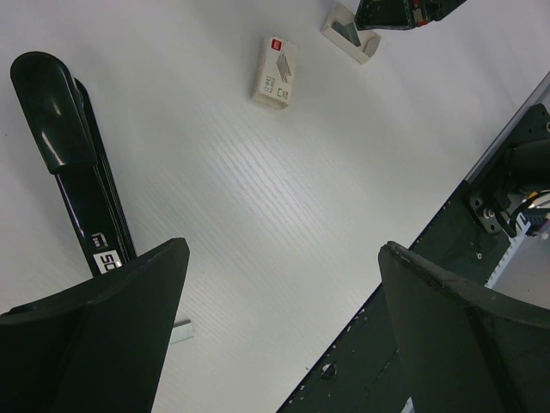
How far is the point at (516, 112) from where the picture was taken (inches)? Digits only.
17.6
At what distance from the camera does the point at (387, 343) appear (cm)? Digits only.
34.9
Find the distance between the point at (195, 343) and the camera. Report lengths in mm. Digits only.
274
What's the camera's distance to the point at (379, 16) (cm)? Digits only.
28.5
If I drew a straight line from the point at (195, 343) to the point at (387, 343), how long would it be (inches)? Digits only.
7.8
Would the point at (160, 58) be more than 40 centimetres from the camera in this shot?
nope
